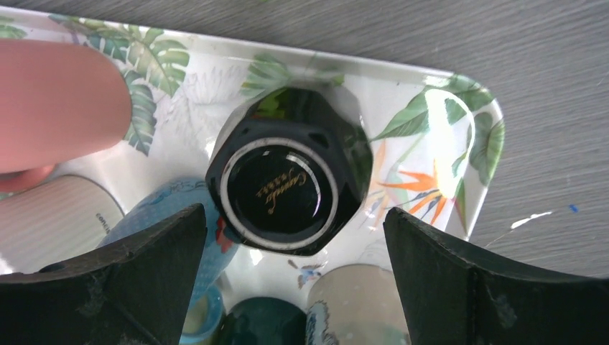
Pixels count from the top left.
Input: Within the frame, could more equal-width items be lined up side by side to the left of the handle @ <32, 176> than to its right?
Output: no
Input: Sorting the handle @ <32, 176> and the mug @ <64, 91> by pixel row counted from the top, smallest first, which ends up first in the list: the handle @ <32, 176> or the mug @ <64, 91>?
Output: the mug
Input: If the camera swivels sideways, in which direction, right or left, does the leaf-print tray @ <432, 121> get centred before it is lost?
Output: right
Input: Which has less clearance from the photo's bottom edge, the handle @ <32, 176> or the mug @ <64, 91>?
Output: the handle
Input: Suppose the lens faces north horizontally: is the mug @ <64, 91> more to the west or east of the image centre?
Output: west
